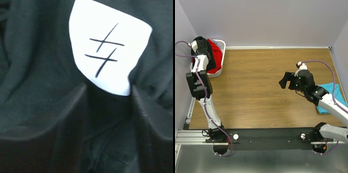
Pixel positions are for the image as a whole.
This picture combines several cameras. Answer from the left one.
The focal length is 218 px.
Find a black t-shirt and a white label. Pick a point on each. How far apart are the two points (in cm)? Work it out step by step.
Black t-shirt: pixel (39, 9), depth ≈ 12.7 cm
White label: pixel (108, 44), depth ≈ 11.8 cm
Gap in the image plane ≈ 4.6 cm
Depth gap = 12.7 - 11.8 = 0.9 cm
Total distance = sqrt(gap in the image plane^2 + depth gap^2) = sqrt(4.6^2 + 0.9^2) = 4.7 cm
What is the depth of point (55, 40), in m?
0.131
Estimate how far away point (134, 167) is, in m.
0.136
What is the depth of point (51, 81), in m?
0.138
